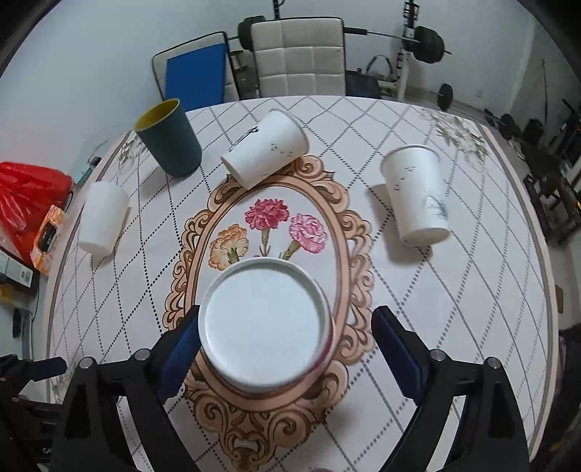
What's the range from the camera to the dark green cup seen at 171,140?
0.233 m

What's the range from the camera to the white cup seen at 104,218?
0.238 m

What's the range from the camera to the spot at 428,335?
0.175 m

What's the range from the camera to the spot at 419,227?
0.170 m

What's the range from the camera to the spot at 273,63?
0.765 m

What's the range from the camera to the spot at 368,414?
0.151 m

